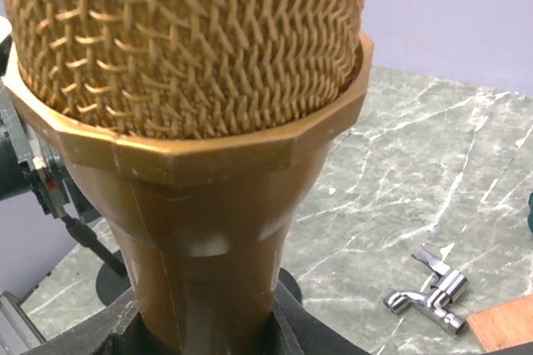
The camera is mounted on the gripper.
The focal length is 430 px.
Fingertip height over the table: 37.5 cm.
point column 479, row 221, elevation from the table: 0.0 cm.
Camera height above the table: 49.7 cm.
